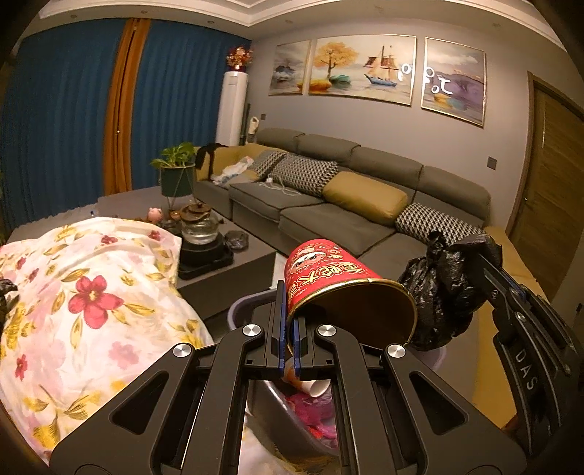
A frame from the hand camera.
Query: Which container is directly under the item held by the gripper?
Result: Bin
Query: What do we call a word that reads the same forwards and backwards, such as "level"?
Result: It is called a palindrome.
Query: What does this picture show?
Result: A black gripper holds a red patterned paper cup above an open bin in a living room with a long sectional seat, framed pictures and a flowery cloth.
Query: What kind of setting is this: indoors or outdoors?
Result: Indoors
Query: So how far away from us is the grey plastic bin near (241, 307) in this picture (m)? Just the number.
Result: 0.26
